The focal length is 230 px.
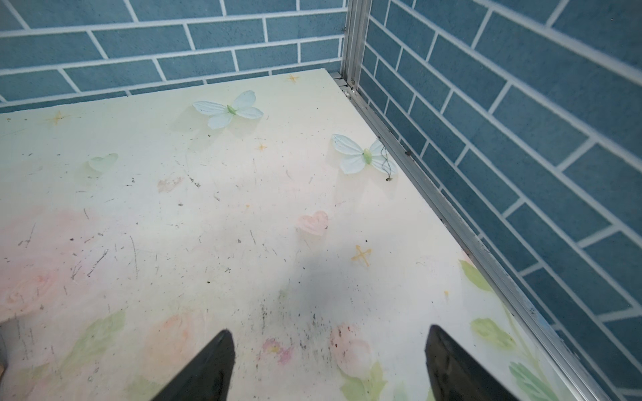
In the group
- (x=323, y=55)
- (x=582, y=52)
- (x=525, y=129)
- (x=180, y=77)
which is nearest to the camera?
(x=582, y=52)

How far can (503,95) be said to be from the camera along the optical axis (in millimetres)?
254

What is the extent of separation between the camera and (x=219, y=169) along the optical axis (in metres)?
0.32

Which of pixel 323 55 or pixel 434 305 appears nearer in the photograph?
pixel 434 305

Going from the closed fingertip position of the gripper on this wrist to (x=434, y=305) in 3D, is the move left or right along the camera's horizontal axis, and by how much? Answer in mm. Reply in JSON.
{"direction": "right", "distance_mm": 114}

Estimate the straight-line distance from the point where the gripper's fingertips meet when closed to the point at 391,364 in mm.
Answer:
150

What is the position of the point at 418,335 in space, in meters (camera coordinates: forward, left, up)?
(0.220, -0.089, -0.114)

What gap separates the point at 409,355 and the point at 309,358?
3.65 inches

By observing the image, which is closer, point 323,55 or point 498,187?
point 498,187

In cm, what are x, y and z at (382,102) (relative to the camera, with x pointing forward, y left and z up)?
(46.9, -11.5, 20.8)

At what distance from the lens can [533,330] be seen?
9.95 inches

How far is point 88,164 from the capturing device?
0.30m

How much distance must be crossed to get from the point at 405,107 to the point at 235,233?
0.35m

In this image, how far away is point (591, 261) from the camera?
0.22 m

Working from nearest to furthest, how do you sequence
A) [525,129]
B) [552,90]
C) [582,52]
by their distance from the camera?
1. [582,52]
2. [552,90]
3. [525,129]

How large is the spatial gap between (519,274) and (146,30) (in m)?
0.63

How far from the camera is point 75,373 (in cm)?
18.5

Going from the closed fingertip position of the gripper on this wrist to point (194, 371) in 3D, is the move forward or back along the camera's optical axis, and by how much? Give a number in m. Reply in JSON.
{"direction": "back", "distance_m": 0.024}

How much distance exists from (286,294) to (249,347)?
0.05 meters

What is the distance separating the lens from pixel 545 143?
0.756 feet

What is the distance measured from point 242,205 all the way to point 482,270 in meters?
0.32

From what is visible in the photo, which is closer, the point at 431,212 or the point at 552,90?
the point at 552,90

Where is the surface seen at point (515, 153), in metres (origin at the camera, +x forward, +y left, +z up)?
(0.259, -0.217, 0.061)

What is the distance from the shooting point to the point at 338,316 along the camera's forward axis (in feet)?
0.73

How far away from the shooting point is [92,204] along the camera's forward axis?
0.890 feet

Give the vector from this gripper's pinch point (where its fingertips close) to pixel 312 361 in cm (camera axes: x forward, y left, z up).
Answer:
(10.8, 1.1, -7.6)

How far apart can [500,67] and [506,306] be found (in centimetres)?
25.5
